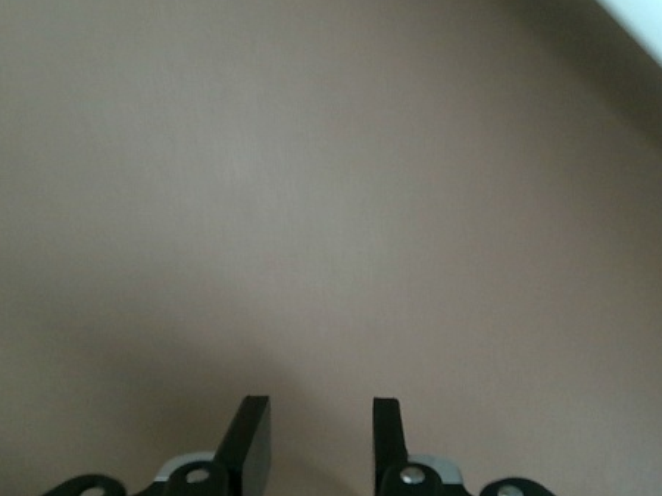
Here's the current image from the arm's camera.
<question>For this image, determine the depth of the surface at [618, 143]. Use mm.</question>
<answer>From the viewpoint of this photo, the surface at [618, 143] is 369 millimeters away.</answer>
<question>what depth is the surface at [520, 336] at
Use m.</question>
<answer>From the viewpoint of this photo, the surface at [520, 336] is 0.358 meters away.</answer>
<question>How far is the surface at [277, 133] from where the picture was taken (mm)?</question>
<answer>In this image, the depth of the surface at [277, 133] is roughly 334 millimeters.</answer>
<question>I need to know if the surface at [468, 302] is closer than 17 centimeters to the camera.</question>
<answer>No</answer>
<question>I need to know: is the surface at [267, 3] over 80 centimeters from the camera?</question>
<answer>No</answer>
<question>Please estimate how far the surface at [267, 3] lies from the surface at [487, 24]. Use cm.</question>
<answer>The direct distance between the surface at [267, 3] and the surface at [487, 24] works out to 14.1 centimeters.</answer>
